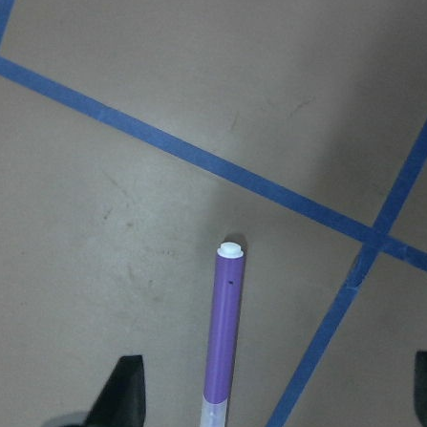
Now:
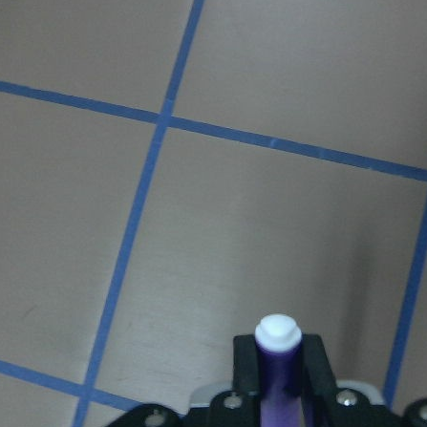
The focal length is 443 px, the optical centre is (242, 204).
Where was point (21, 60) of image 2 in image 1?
out of view
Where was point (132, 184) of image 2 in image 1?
out of view
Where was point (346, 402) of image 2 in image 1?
on the gripper
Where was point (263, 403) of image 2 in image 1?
on the gripper
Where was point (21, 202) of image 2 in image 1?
out of view
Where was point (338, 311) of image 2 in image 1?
out of view
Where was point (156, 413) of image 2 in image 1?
on the gripper
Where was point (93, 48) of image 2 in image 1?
out of view
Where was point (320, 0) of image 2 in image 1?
out of view
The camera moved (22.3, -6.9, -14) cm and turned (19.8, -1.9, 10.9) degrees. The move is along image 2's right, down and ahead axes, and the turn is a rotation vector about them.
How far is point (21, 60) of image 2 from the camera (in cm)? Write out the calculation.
In image 1: out of view, so can't triangulate
Depth by eye ~ 42.0 cm
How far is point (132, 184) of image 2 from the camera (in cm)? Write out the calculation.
In image 1: out of view, so can't triangulate
Depth by eye ~ 39.3 cm
